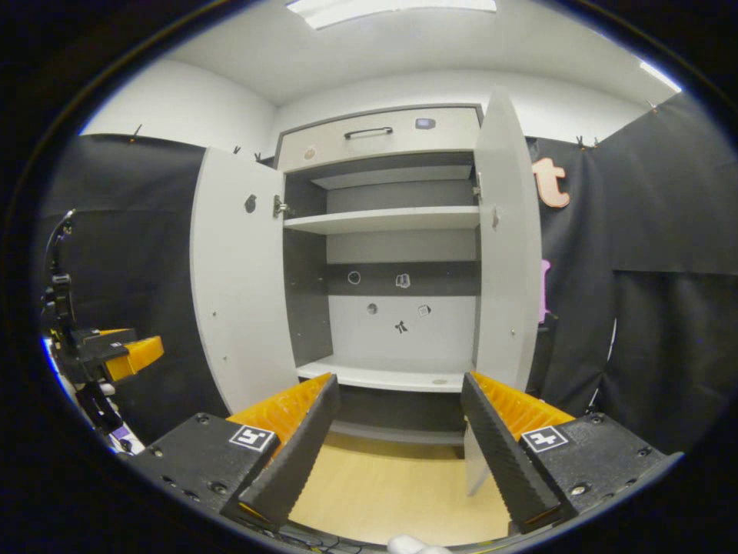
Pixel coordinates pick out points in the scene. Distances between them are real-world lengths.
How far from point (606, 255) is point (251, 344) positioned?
1414mm

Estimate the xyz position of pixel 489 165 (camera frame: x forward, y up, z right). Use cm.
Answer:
(32.3, 20.5, 18.6)

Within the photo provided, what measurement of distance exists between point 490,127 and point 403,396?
2.490ft

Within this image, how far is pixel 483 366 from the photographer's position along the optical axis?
1.299 ft

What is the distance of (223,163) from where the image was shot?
38.5 cm

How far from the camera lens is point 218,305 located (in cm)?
41.5

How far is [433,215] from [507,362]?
37.9 cm

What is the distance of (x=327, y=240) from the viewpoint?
85.0 cm

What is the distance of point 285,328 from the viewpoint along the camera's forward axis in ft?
2.007

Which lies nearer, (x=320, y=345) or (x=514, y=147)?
(x=514, y=147)

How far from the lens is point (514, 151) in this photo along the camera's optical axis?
0.196 m

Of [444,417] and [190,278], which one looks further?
[444,417]

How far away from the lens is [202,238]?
37.6cm

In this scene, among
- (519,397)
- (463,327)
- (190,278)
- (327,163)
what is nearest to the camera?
(519,397)

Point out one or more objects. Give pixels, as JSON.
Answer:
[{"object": "cabinet", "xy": [382, 221]}]

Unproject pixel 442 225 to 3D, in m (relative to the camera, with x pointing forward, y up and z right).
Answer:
(0.635, 0.159, 0.197)

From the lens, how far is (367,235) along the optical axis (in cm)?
80.7

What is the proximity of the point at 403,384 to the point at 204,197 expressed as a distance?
25.11 inches
